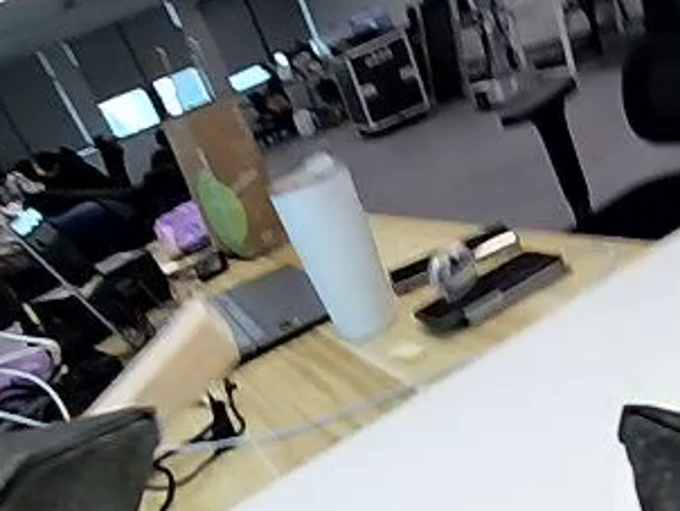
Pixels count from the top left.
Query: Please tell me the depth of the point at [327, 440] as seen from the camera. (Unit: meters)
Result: Approximately 0.554 meters.
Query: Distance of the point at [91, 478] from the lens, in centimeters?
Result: Approximately 8.0 centimeters.
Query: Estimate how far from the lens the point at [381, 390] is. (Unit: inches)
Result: Approximately 23.7 inches.
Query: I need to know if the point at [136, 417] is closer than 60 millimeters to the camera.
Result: No.
